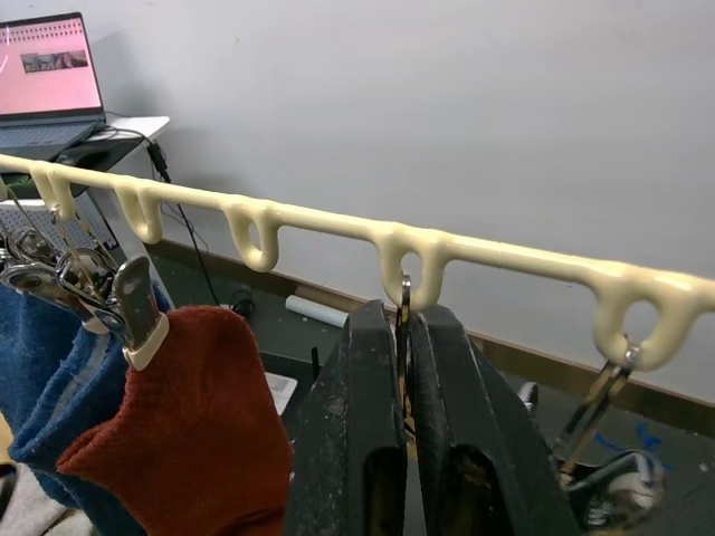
Of the point at (617, 48) and the point at (428, 250), nearest the camera position is the point at (428, 250).
The depth at the point at (238, 45) is 0.890m.
Seen from the camera, the point at (293, 503) lies at a depth of 0.056m.
